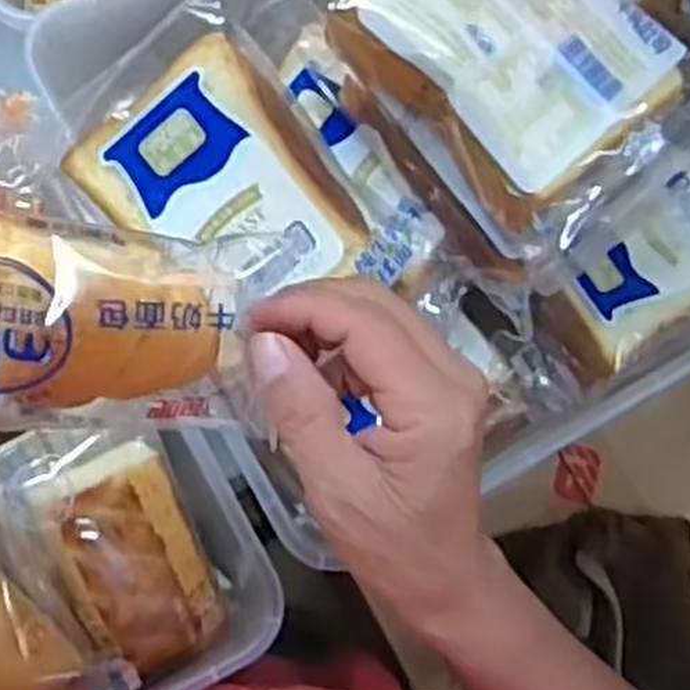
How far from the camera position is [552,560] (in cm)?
47.5

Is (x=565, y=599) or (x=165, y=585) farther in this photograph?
(x=565, y=599)

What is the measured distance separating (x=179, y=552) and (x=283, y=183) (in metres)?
0.159

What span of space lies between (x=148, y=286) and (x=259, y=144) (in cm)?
12.3

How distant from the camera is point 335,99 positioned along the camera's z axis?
416mm

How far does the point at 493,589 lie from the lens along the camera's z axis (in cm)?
31.0

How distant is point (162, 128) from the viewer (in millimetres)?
381

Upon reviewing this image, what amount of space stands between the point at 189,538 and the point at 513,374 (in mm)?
161

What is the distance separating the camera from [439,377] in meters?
0.278

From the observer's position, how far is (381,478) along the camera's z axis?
0.281m

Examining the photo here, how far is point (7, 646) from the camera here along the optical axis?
0.357m

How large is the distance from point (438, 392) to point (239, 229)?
141 mm

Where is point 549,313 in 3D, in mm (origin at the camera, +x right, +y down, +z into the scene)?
(90, -13, 438)

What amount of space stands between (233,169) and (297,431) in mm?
138

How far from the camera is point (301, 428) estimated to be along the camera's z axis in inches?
11.10

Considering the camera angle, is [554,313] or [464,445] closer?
[464,445]

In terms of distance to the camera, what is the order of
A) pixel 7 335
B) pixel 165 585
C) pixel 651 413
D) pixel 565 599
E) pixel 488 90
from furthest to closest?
pixel 651 413 > pixel 565 599 > pixel 165 585 > pixel 488 90 > pixel 7 335

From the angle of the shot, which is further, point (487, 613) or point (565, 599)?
point (565, 599)

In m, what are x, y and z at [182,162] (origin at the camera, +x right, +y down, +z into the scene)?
(-0.063, -0.070, 0.382)

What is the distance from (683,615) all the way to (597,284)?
161 millimetres

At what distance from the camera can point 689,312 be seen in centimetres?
44.5

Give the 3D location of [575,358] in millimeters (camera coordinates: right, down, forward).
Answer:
(101, 6, 438)

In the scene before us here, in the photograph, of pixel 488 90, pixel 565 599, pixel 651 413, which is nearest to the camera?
pixel 488 90
